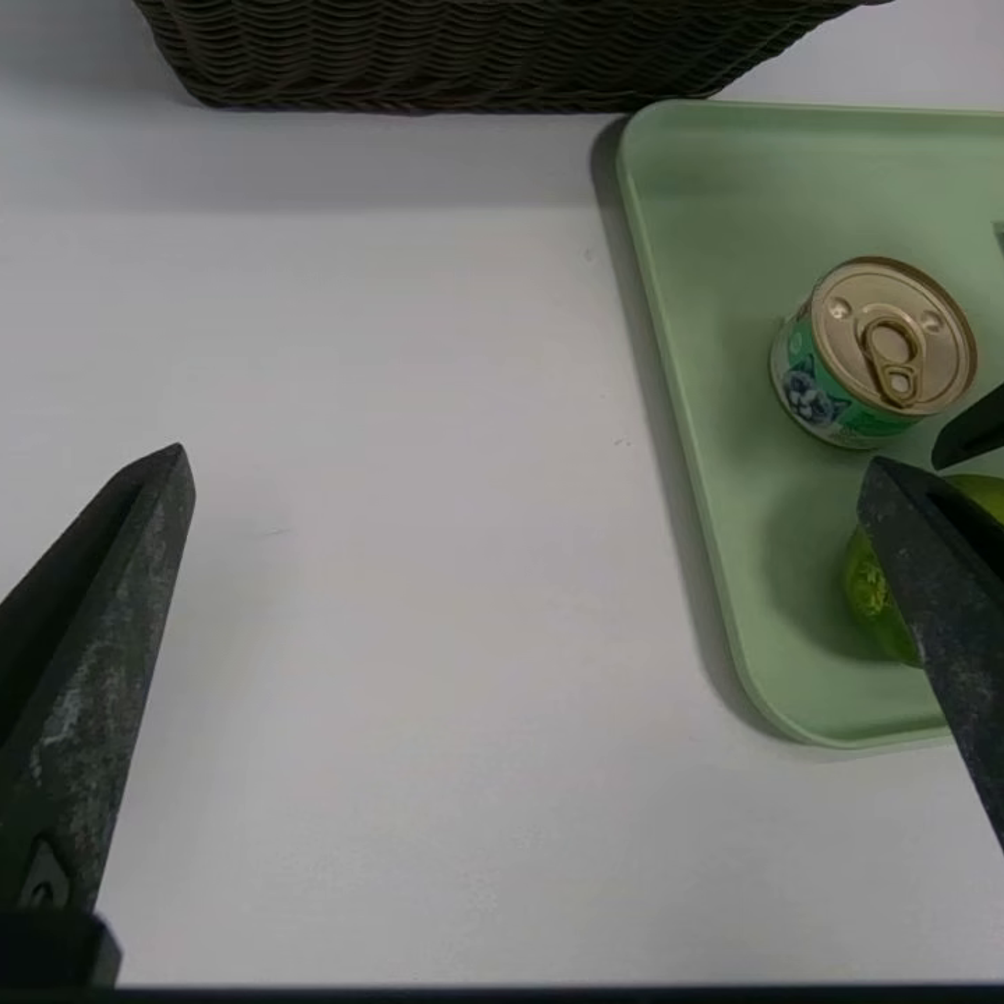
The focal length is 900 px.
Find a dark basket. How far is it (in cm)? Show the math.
Pixel: (265, 53)
Opposite edges: (165, 55), (773, 55)
Span in the image = 773 - 165 = 608 px
Actual span ≈ 23.2 cm
Distance = focal length · actual span / span in the image = 900 · 23.2 / 608 = 34.3 cm
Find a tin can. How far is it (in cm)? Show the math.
Pixel: (873, 350)
Opposite edges: (802, 427), (942, 287)
Span in the image = √((942 - 802)² + (427 - 287)²) = 198 px
Actual span ≈ 7.5 cm
Distance = focal length · actual span / span in the image = 900 · 7.5 / 198 = 34.1 cm
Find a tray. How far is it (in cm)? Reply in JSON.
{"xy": [773, 190], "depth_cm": 38.4}
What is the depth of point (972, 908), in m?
0.289
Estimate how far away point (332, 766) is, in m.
0.269
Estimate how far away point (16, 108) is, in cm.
33.3
